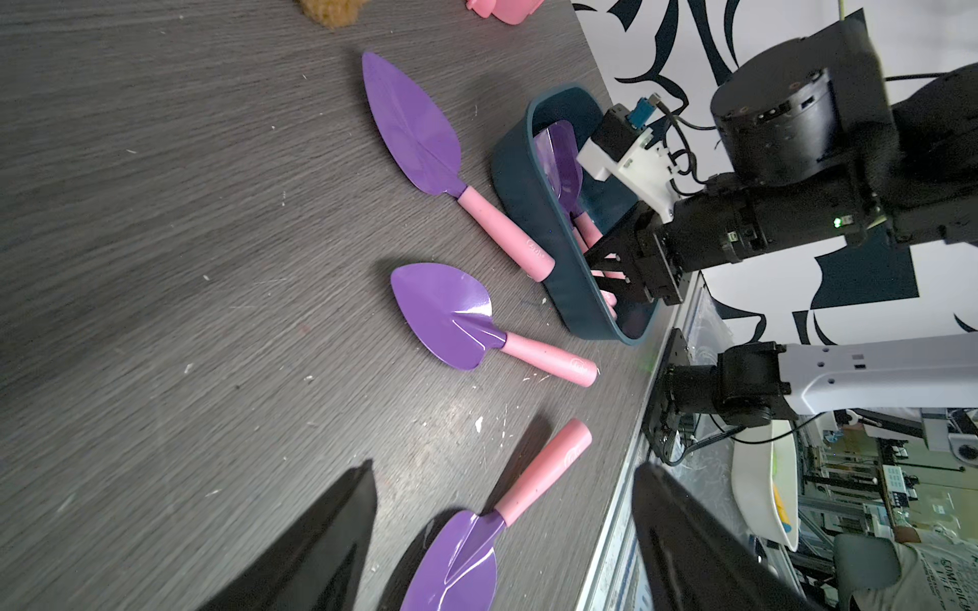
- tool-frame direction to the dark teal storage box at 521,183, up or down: Up.
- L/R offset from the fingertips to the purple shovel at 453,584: Left: 3 centimeters.
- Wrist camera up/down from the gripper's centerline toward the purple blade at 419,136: Up.
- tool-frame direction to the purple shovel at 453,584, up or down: Down.
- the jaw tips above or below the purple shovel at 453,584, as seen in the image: Above.
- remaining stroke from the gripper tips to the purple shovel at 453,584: 6 centimeters.
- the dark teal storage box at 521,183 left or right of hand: Right.
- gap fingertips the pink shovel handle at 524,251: 23 centimeters.
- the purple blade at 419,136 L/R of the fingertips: Left.
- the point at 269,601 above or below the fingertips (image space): Below.
